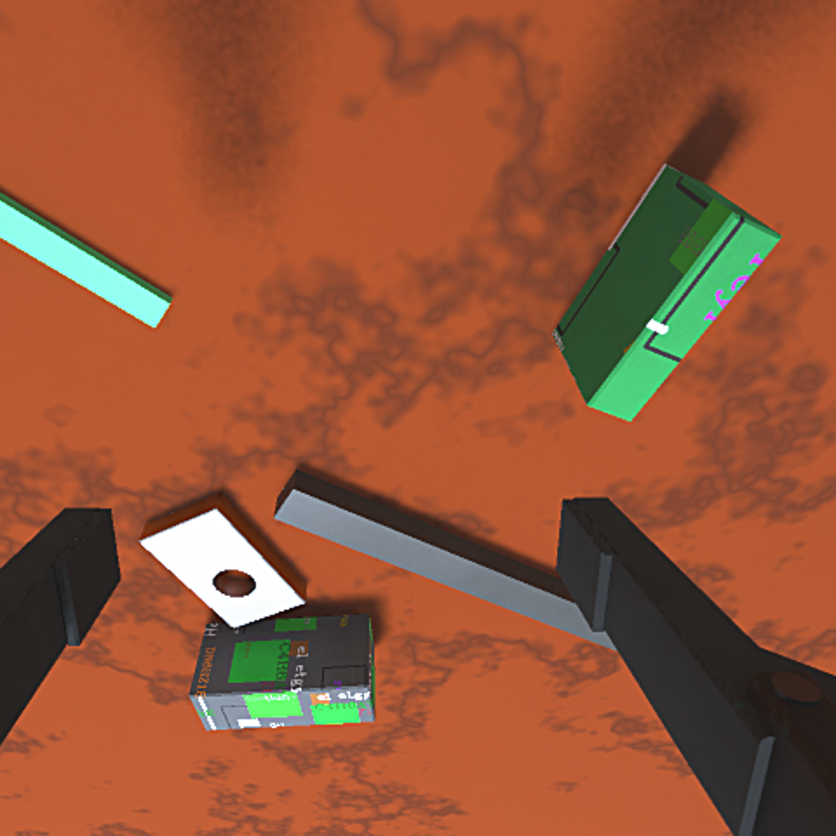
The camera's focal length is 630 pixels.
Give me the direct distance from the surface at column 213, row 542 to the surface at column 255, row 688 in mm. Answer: 67
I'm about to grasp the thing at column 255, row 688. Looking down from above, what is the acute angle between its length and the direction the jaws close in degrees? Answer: 6
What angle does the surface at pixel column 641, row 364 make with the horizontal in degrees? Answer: 0
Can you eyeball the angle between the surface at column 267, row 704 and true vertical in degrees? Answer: 90
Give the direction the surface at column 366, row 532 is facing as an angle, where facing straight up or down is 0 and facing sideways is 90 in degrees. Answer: 0
